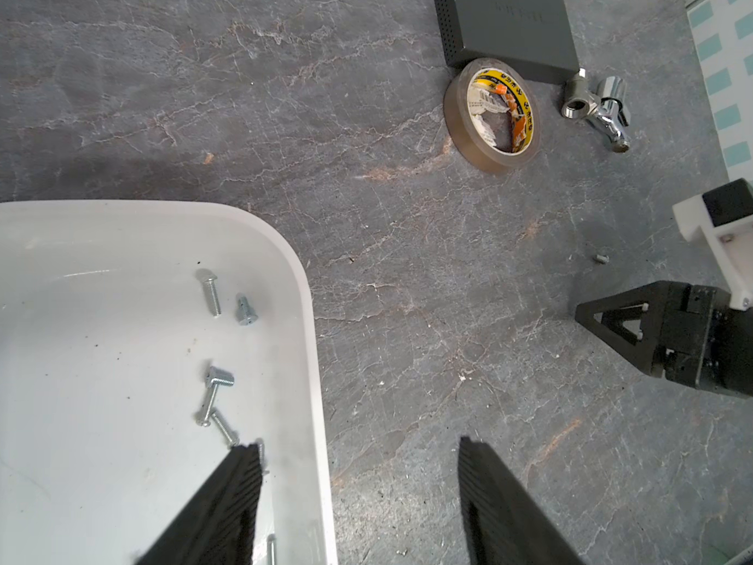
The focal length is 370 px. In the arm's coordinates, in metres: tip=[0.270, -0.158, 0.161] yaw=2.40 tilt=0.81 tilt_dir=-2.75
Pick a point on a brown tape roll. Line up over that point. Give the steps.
Brown tape roll: pixel (486, 70)
Going straight down, the gripper lands at: (259, 407)
Gap right in the picture ≈ 0.184 m
Gap up in the picture ≈ 0.266 m
Picture right, in the arm's axes = (cos(yaw), sin(yaw)) = (cos(2.40), sin(2.40)) = (-0.737, 0.675)
Picture up, in the arm's axes = (-sin(yaw), cos(yaw)) = (-0.675, -0.737)
Move = gap right · picture right + gap up · picture up = 0.184 · (-0.737, 0.675) + 0.266 · (-0.675, -0.737) = (-0.315, -0.072) m
New position = tip + move = (0.270, -0.158) + (-0.315, -0.072) = (-0.045, -0.230) m
Distance to move = √((-0.315)² + (-0.072)²) = 0.323 m
Lined up before moving (within 0.02 m)? 0.323 ≥ 0.02, so no
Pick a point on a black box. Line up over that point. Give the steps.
Black box: pixel (500, 8)
Going straight down, the gripper lands at: (259, 407)
Gap right in the picture ≈ 0.202 m
Gap up in the picture ≈ 0.330 m
Picture right, in the arm's axes = (cos(yaw), sin(yaw)) = (cos(2.40), sin(2.40)) = (-0.737, 0.675)
Picture up, in the arm's axes = (-sin(yaw), cos(yaw)) = (-0.675, -0.737)
Move = gap right · picture right + gap up · picture up = 0.202 · (-0.737, 0.675) + 0.330 · (-0.675, -0.737) = (-0.372, -0.107) m
New position = tip + move = (0.270, -0.158) + (-0.372, -0.107) = (-0.102, -0.265) m
Distance to move = √((-0.372)² + (-0.107)²) = 0.387 m
Lined up before moving (within 0.02 m)? 0.387 ≥ 0.02, so no
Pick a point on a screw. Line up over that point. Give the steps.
Screw: pixel (212, 289)
Going straight down, the gripper lands at: (259, 407)
Gap right in the picture ≈ -0.033 m
Gap up in the picture ≈ 0.065 m
Picture right, in the arm's axes = (cos(yaw), sin(yaw)) = (cos(2.40), sin(2.40)) = (-0.737, 0.675)
Picture up, in the arm's axes = (-sin(yaw), cos(yaw)) = (-0.675, -0.737)
Move = gap right · picture right + gap up · picture up = -0.033 · (-0.737, 0.675) + 0.065 · (-0.675, -0.737) = (-0.020, -0.070) m
New position = tip + move = (0.270, -0.158) + (-0.020, -0.070) = (0.250, -0.228) m
Distance to move = √((-0.020)² + (-0.070)²) = 0.073 m
Lined up before moving (within 0.02 m)? 0.073 ≥ 0.02, so no
